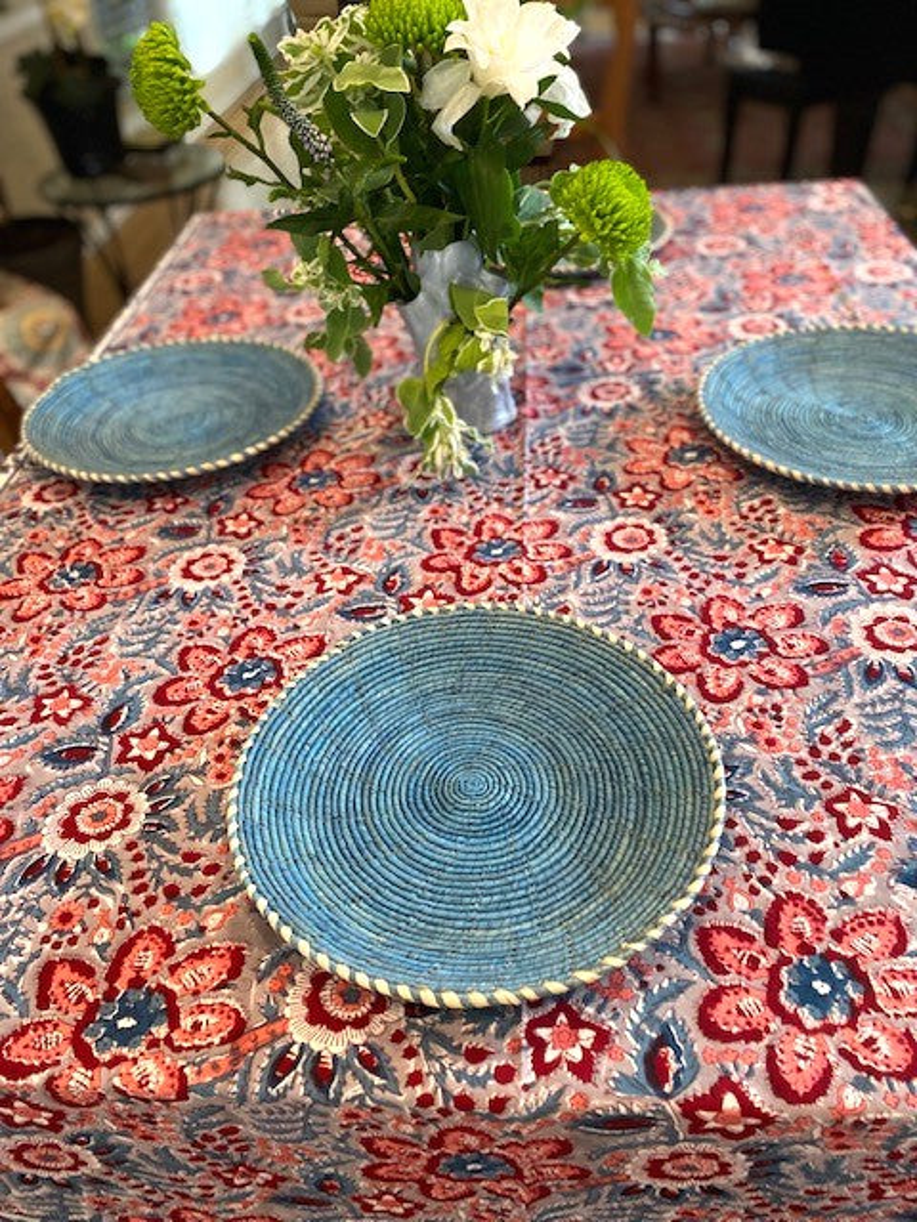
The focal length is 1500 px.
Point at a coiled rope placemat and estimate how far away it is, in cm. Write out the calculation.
Pixel: (478, 804)
Opposite edges: (230, 831), (723, 781)
Span in pixels = √((723 − 230)² + (831 − 781)²) = 496 px
Actual span ≈ 37.6 cm
Distance = focal length × actual span / span in pixels = 1500 × 37.6 / 496 = 113.7 cm
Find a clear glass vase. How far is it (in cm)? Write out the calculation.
Pixel: (436, 308)
Opposite edges: (436, 251), (488, 432)
Span in pixels = √((488 − 436)² + (432 − 251)²) = 188 px
Actual span ≈ 18.4 cm
Distance = focal length × actual span / span in pixels = 1500 × 18.4 / 188 = 146.8 cm
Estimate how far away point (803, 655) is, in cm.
126.3
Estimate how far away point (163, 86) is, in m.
1.254
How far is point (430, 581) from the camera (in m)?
1.386
